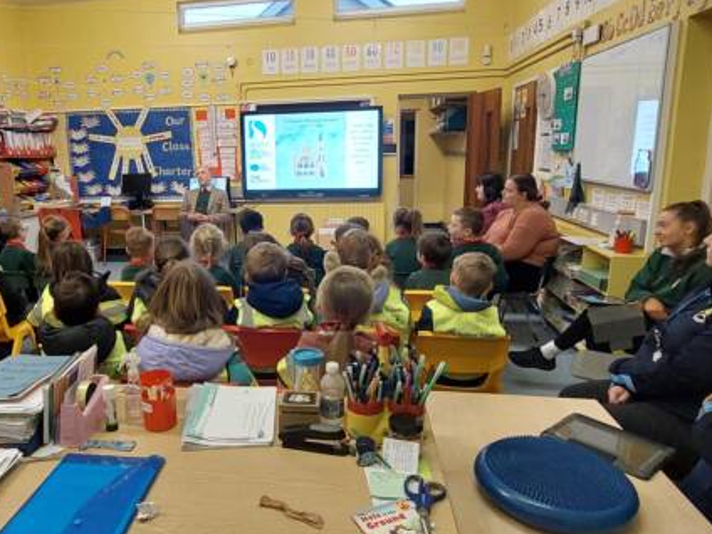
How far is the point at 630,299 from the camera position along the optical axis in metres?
3.31

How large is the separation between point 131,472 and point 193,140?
22.4 feet

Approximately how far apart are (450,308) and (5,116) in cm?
654

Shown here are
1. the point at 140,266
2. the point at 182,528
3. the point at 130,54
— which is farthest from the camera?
the point at 130,54

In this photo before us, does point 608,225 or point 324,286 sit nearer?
point 324,286

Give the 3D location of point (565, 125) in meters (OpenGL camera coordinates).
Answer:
(1.73, 1.22, -5.30)

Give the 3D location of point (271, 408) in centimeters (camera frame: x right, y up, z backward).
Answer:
(-22, -35, -140)

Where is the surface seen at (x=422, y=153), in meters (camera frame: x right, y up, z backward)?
(1.04, 1.93, -10.05)

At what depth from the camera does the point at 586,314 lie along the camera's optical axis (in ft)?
10.4

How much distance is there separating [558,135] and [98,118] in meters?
5.64

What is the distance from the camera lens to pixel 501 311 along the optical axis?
171 inches

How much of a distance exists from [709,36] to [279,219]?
4.56 meters

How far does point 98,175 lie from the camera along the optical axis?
7.45 metres

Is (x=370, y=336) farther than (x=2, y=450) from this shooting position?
Yes

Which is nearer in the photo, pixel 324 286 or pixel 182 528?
pixel 182 528

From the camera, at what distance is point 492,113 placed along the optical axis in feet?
23.3

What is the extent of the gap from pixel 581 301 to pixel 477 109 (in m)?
3.74

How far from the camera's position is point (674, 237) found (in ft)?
9.94

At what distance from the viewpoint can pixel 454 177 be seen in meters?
9.99

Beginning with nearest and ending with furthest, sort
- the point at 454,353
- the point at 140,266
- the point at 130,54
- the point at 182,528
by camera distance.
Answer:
the point at 182,528, the point at 454,353, the point at 140,266, the point at 130,54

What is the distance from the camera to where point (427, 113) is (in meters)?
9.92

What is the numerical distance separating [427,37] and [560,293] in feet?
12.7

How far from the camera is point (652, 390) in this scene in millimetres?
2107
